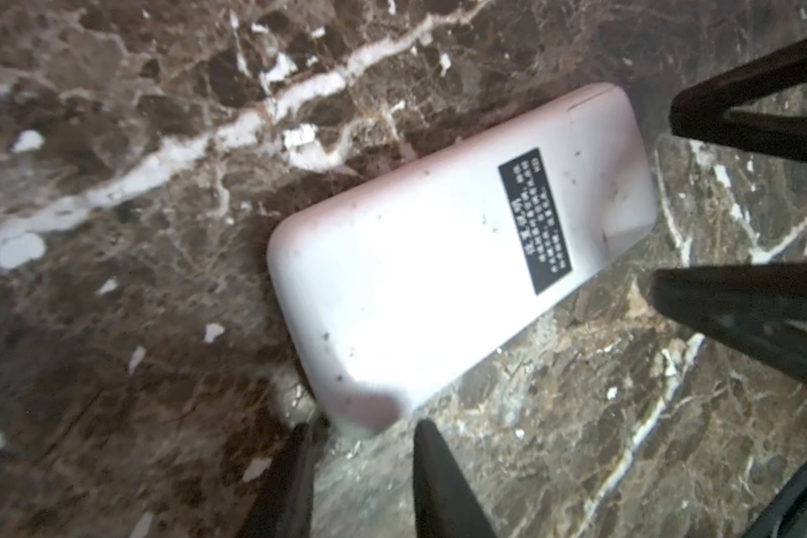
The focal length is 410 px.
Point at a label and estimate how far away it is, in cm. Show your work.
Location: (524, 173)
Opposite edges: (518, 157), (554, 282)
Size in the image = √((554 - 518)² + (282 - 157)²) = 130 px
Actual size ≈ 3.7 cm
Depth = focal length · actual size / size in the image = 410 · 3.7 / 130 = 11.7 cm
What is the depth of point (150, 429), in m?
0.091
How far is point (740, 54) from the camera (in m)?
0.211
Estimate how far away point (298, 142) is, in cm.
10.8
